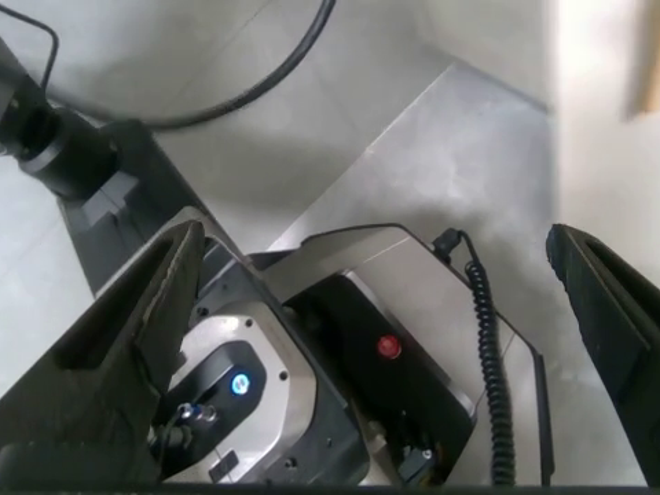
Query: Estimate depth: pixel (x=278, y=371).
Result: 38 centimeters
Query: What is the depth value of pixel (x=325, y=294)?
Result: 61 centimeters
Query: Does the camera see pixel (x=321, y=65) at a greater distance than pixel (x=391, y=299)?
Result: Yes
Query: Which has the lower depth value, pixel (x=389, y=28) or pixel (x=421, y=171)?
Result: Pixel (x=389, y=28)
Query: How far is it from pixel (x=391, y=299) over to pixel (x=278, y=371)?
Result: 22 centimeters
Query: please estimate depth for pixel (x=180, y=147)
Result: 70 centimeters
